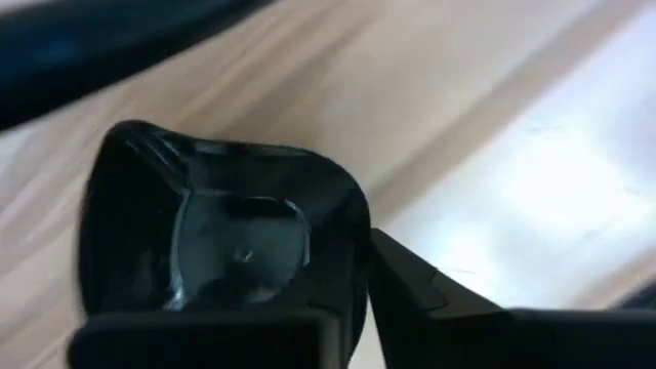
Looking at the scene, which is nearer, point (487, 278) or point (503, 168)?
point (503, 168)

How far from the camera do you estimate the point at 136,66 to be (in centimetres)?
9.3

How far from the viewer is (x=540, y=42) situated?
0.367 feet

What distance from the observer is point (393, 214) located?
13.0cm

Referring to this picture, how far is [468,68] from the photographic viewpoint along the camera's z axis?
0.111m

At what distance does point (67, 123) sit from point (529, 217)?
17.3 cm

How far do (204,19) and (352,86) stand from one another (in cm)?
4.7

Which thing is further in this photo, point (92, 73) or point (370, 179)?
point (370, 179)

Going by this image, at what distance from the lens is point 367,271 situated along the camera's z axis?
0.102 metres

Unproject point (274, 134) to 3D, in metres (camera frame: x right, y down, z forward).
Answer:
(-0.018, -0.017, 0.109)

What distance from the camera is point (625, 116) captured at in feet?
0.428

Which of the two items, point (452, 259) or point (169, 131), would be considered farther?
point (452, 259)

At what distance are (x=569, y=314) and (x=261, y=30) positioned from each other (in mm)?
96

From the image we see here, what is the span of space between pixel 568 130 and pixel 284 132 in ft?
0.361

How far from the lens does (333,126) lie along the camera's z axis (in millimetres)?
111

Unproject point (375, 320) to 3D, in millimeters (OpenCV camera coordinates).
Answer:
(13, 37, 94)

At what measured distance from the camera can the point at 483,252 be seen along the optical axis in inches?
5.78

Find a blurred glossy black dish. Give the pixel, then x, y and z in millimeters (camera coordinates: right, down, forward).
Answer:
(221, 241), at (-32, 16, 99)
